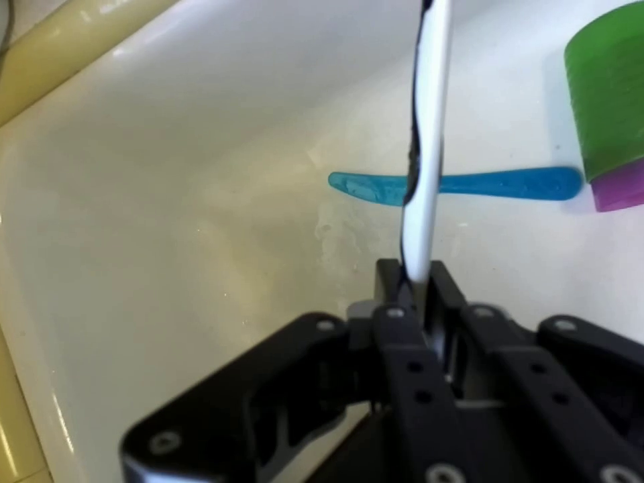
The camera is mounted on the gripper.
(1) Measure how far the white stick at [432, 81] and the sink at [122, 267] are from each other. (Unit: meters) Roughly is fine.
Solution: 0.29
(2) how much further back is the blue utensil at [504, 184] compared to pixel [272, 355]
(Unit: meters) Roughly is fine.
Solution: 0.23
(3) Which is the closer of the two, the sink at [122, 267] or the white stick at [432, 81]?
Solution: white stick
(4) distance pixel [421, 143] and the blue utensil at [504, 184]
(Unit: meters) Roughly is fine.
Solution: 0.22
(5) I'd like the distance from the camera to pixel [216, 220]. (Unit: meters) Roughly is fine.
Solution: 0.42
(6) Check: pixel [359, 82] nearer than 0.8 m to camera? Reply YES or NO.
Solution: YES.
